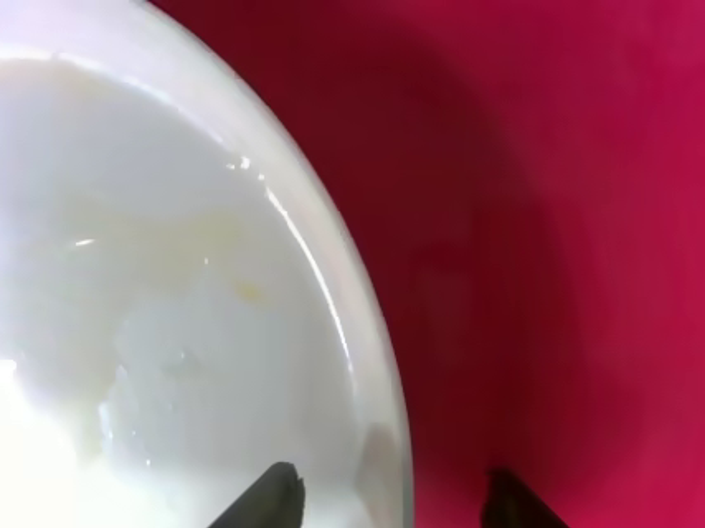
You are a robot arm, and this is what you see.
In its own frame, the gripper should go toward the tray at (690, 248) by 5.4 centimetres to the right and 3.9 centimetres up.
In the plane normal to the approach direction, the tool must move to align with the plate at (81, 297) by 6.3 centimetres to the left and 2.5 centimetres up.
To be level with the plate at (81, 297), the gripper must still advance 2.8 centimetres.
